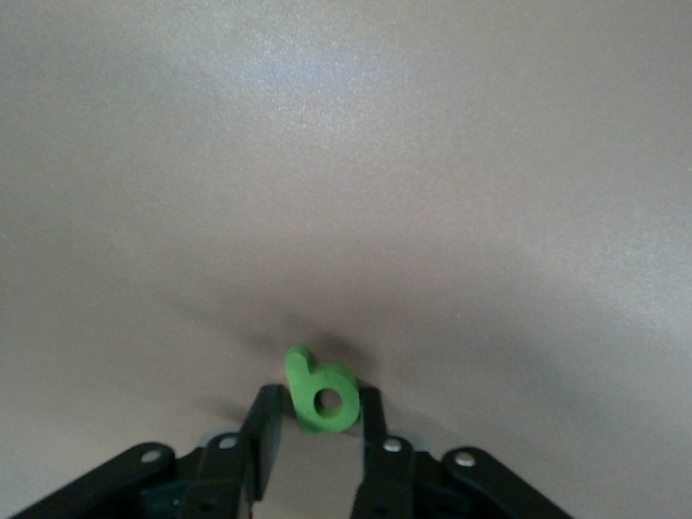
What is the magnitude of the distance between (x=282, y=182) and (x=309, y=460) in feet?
0.35

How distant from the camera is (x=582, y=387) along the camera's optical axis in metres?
0.15

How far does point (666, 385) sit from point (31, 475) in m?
0.25

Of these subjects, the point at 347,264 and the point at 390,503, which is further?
the point at 347,264

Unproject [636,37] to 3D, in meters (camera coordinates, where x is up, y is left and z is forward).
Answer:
(0.072, -0.092, 0.132)

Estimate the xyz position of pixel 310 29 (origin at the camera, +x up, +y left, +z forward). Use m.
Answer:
(0.076, 0.012, 0.137)

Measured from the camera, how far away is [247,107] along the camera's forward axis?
0.466ft

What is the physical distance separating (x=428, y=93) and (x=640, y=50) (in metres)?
0.07

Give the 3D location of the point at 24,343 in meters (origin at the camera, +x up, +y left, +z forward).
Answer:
(-0.032, 0.126, 0.160)

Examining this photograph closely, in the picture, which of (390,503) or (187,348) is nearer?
(390,503)

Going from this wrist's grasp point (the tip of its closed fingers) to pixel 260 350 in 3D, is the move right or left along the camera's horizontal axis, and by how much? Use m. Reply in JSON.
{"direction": "left", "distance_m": 0.022}

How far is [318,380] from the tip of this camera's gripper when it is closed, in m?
0.02

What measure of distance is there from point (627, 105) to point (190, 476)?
0.17 metres

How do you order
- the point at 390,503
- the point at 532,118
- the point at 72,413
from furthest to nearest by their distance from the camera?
the point at 72,413 > the point at 532,118 > the point at 390,503

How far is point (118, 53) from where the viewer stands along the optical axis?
0.463 ft

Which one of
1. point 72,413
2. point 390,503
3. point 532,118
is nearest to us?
point 390,503

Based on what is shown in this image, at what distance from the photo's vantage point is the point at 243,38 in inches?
5.45

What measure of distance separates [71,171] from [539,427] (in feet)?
0.64

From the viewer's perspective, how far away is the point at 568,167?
0.458ft

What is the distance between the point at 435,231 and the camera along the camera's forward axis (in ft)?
0.48

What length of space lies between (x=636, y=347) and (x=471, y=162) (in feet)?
0.29

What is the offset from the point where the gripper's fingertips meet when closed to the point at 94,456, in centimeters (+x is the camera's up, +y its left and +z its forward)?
(-1.9, 9.2, 0.3)

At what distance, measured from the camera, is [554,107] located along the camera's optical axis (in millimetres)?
137

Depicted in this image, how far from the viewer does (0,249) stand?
0.507ft

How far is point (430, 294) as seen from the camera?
0.15 m

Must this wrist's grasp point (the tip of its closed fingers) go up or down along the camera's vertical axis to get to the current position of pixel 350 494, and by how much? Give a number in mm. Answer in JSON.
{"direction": "down", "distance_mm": 32}
